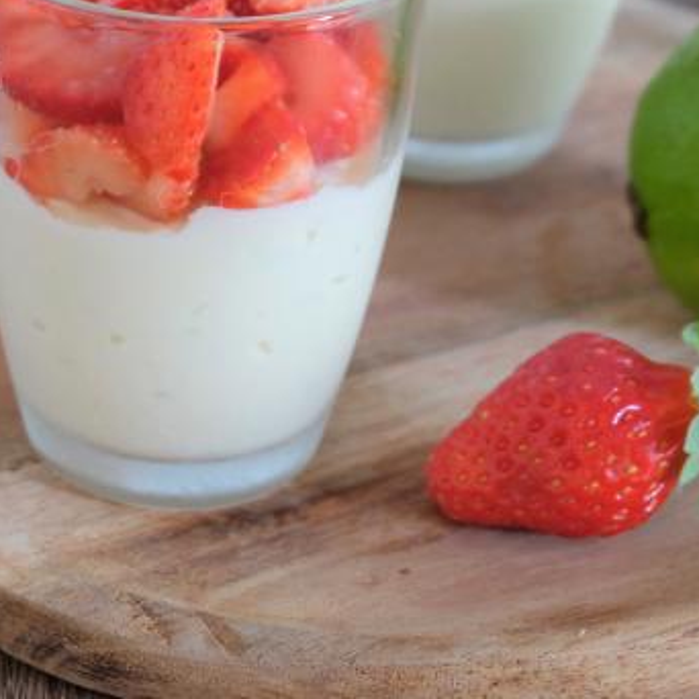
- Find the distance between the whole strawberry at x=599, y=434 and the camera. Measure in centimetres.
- 43 centimetres
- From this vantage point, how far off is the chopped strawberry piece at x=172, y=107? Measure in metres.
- 0.41 metres
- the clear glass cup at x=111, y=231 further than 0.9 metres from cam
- Nope
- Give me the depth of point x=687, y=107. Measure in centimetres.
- 48 centimetres
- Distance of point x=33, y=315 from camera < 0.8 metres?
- Yep
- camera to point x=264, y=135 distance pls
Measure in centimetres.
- 41 centimetres
